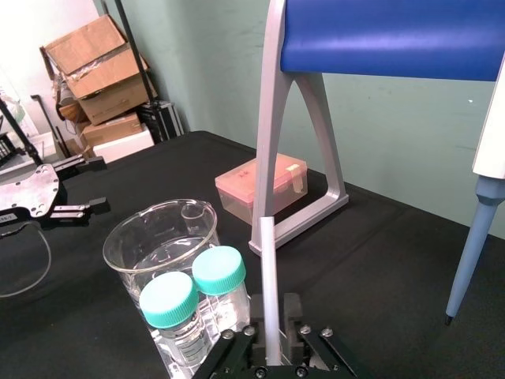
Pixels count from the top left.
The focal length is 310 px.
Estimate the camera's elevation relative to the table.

26.2 cm.

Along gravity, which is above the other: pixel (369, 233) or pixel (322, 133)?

Pixel (322, 133).

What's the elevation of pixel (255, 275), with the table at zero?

0.0 cm.

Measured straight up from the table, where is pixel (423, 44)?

22.3 cm.

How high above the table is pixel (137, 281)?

11.0 cm.

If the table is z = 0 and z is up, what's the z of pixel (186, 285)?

12.4 cm.

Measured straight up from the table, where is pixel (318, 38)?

23.0 cm.

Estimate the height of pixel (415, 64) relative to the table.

21.2 cm.

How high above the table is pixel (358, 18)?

24.2 cm.

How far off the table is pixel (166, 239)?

8.8 cm.

